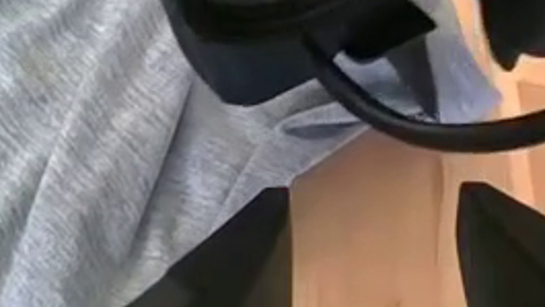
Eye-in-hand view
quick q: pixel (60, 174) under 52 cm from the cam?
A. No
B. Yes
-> B.
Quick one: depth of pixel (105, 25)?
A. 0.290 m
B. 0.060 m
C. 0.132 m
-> A.
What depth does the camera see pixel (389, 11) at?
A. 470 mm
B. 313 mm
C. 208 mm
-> C.
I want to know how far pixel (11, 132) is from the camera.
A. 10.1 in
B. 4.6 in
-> A.
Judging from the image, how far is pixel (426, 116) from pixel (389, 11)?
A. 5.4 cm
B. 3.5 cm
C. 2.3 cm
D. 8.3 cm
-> D.
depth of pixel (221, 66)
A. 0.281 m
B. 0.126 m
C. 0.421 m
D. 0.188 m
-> D.
